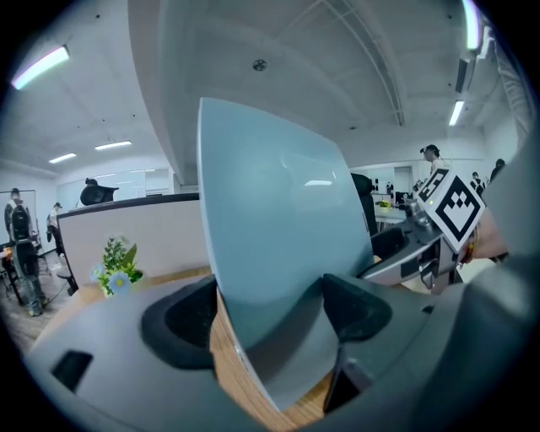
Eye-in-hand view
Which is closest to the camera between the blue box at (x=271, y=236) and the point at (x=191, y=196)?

Comparing the blue box at (x=271, y=236) with the point at (x=191, y=196), the nearer to the camera is the blue box at (x=271, y=236).

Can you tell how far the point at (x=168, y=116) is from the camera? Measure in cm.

The distance between the lens and the point at (x=168, y=116) is 129.4 cm.

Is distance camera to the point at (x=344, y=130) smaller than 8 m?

yep

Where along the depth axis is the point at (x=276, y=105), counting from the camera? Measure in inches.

The point at (x=276, y=105) sits 105.2 in from the camera.

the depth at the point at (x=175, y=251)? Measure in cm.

The distance from the camera to the point at (x=175, y=251) is 34.4 cm.

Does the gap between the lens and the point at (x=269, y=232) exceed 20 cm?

nope

